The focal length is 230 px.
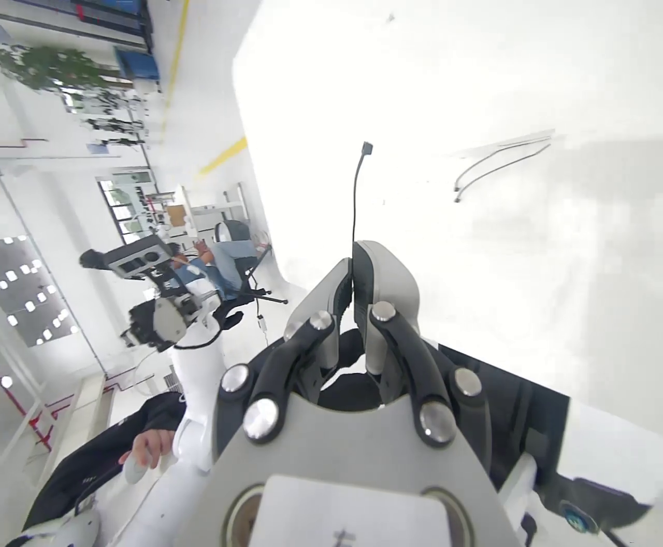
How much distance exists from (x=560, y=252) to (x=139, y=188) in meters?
7.169

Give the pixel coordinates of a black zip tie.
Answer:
(354, 198)

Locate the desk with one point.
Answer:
(415,77)

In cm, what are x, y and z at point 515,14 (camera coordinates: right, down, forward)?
(13.1, -19.2, 18.3)

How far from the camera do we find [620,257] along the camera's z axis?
0.176 metres

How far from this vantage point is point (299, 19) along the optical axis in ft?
1.191

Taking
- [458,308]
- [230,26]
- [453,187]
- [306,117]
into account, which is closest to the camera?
[453,187]

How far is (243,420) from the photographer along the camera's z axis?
0.054 m

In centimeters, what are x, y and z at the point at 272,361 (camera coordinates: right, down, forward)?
(-2.4, 3.2, 7.0)

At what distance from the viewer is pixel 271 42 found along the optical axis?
0.437 metres

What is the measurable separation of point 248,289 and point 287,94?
232.8 centimetres

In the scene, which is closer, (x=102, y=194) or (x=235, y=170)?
(x=235, y=170)

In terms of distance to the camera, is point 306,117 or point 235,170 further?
point 235,170

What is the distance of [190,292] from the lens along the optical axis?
407 mm

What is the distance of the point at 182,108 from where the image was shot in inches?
139.44

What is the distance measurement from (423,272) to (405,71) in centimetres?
24.1

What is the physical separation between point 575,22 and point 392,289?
0.773 feet

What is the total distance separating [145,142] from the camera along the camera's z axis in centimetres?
517.9

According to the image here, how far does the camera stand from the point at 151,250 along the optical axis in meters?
0.334
